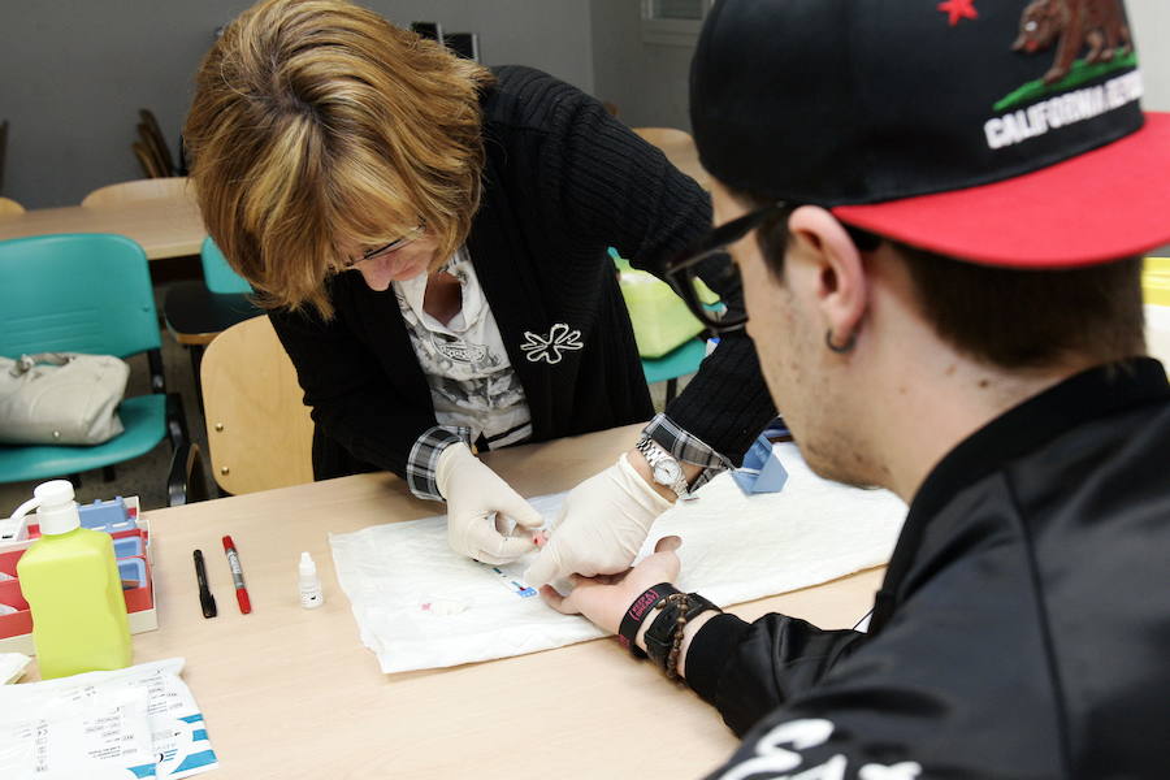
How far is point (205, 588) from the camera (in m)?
1.235
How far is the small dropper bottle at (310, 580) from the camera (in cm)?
122.8
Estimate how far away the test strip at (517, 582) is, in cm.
126.7
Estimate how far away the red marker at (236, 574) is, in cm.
128.1
